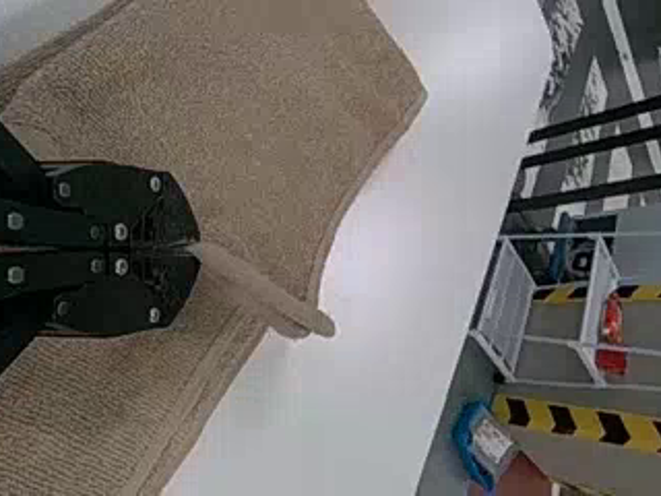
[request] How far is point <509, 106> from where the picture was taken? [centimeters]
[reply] I'd say 54 cm.
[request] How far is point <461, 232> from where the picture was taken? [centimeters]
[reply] I'd say 43 cm.
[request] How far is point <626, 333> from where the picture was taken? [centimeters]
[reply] I'd say 187 cm.
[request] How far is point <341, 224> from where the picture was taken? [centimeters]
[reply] I'd say 32 cm.
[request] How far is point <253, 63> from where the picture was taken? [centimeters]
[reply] I'd say 26 cm.
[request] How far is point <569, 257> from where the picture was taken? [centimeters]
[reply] I'd say 234 cm.
